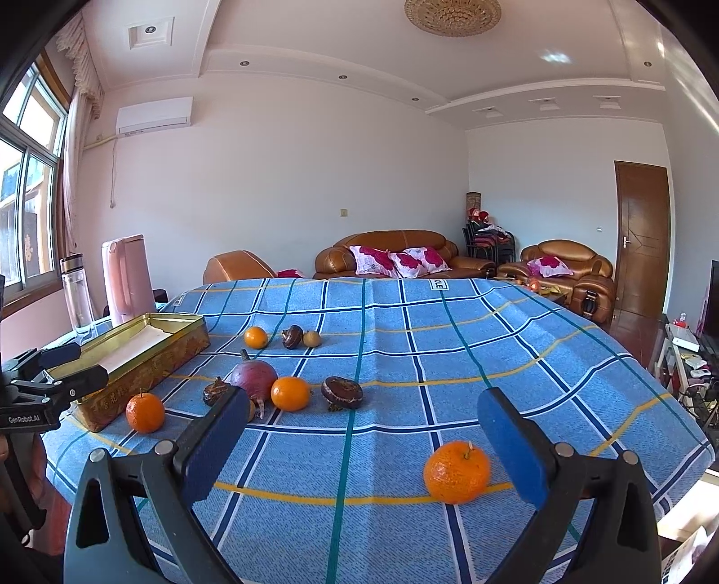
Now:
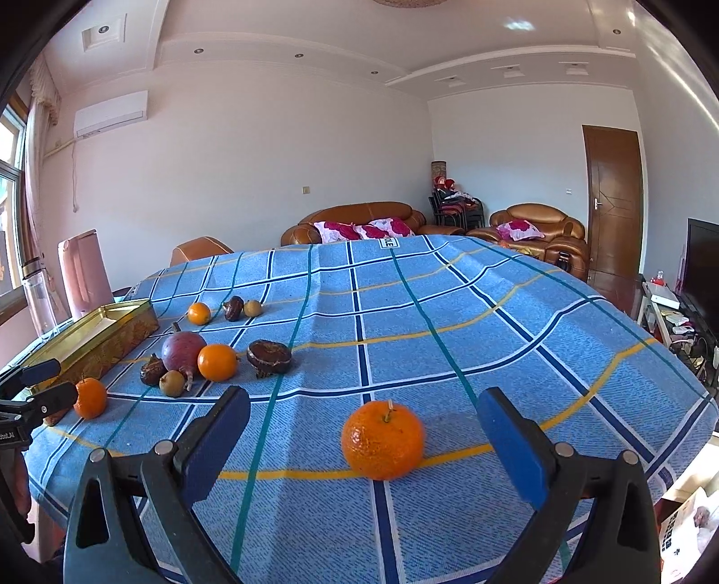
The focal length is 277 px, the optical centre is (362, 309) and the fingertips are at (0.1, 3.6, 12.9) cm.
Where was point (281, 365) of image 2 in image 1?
[355, 402]
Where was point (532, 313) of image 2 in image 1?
[570, 367]
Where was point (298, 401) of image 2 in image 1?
[375, 436]
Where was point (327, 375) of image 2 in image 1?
[396, 413]
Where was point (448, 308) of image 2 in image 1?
[496, 355]
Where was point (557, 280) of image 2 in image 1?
[592, 337]
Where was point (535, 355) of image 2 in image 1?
[570, 404]
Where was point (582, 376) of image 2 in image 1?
[607, 424]
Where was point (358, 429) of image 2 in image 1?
[444, 464]
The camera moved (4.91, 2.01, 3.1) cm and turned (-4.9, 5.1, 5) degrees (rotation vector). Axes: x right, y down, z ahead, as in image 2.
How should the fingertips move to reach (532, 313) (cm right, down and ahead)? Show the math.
In image 1: (570, 367)
Lens distortion: too large to triangulate
Depth by eye ≈ 23.5 cm
Right of the camera ≈ 16.7 cm
Down from the camera ≈ 0.4 cm
Offset = (right, down, depth) - fingertips = (16.7, 0.4, 23.5) - (0.1, 3.6, 12.9) = (16.6, -3.2, 10.6) cm
Would closing now pinch that exact spot? no
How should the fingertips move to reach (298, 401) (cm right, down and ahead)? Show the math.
In image 1: (375, 436)
Lens distortion: too large to triangulate
Depth by eye ≈ 20.2 cm
Right of the camera ≈ -5.0 cm
Down from the camera ≈ 7.1 cm
Offset = (right, down, depth) - fingertips = (-5.0, 7.1, 20.2) - (0.1, 3.6, 12.9) = (-5.1, 3.5, 7.3) cm
Would closing now pinch that exact spot? no
